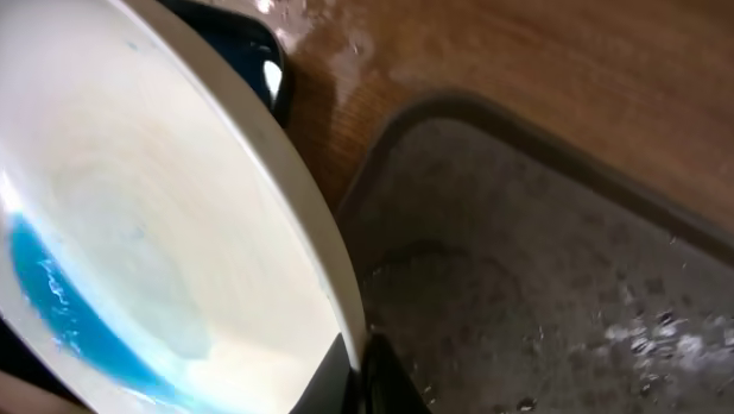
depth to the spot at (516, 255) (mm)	233
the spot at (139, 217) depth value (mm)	118
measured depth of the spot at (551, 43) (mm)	216
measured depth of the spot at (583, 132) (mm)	220
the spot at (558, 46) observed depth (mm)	216
